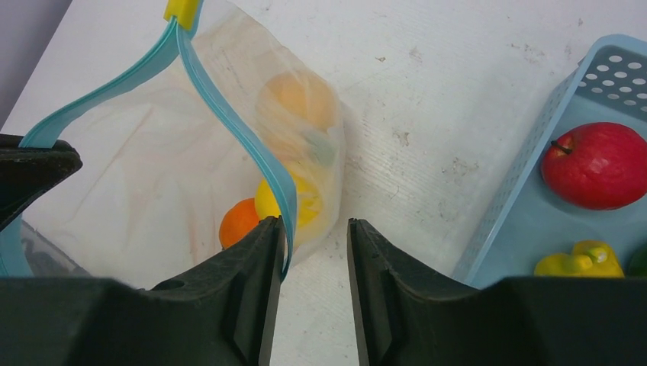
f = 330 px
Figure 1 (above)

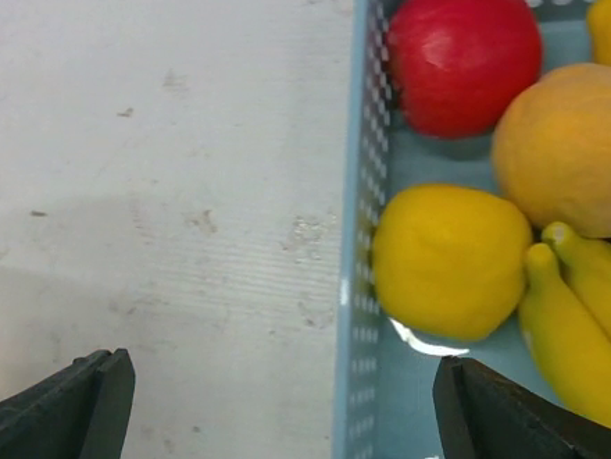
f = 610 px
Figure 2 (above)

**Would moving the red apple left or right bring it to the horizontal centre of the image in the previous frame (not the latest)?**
left

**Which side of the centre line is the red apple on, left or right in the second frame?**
right

